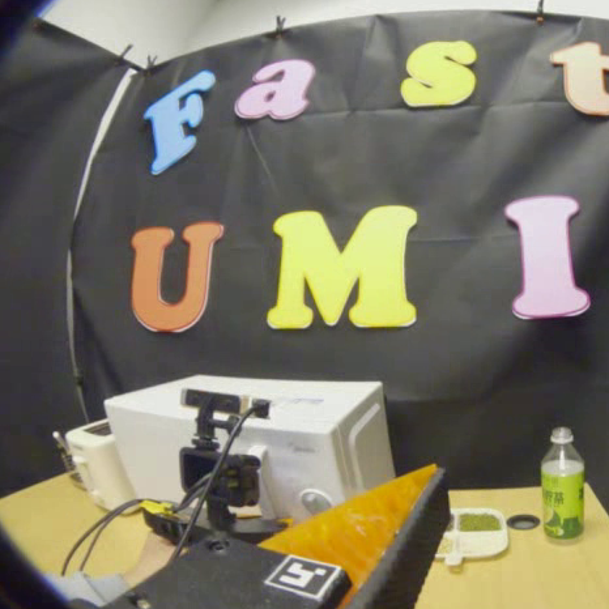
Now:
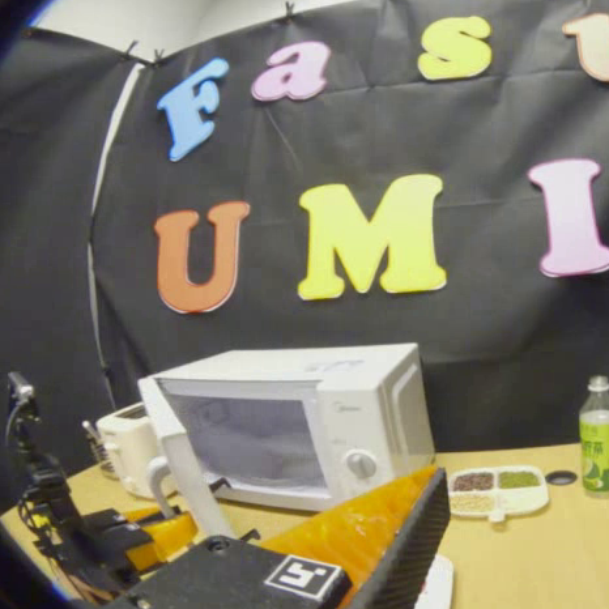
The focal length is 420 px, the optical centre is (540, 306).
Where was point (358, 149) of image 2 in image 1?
[335, 175]
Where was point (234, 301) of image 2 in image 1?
[204, 324]
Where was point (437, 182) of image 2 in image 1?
[411, 214]
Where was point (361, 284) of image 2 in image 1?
[330, 316]
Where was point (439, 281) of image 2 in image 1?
[409, 318]
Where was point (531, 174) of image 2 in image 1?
[507, 210]
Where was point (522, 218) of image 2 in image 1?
[496, 256]
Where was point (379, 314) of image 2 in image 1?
[346, 347]
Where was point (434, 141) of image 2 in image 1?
[411, 171]
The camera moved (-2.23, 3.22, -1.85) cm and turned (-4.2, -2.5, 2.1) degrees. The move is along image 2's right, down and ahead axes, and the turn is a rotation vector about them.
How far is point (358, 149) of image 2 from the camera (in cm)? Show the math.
Same point in image 1: (335, 175)
Lens distortion: too large to triangulate
Estimated depth ~ 83.7 cm
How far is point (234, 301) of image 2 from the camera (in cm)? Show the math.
Same point in image 1: (204, 324)
Lens distortion: too large to triangulate
Estimated depth ~ 81.2 cm
